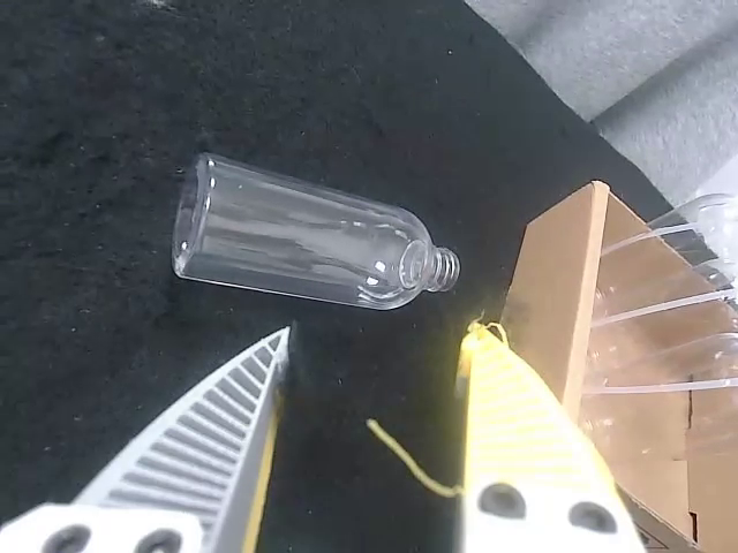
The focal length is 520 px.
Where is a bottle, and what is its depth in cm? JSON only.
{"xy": [255, 229], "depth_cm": 16.9}
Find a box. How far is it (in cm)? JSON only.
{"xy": [680, 495], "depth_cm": 28.0}
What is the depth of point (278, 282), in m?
0.181
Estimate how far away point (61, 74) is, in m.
0.195
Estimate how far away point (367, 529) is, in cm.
18.4
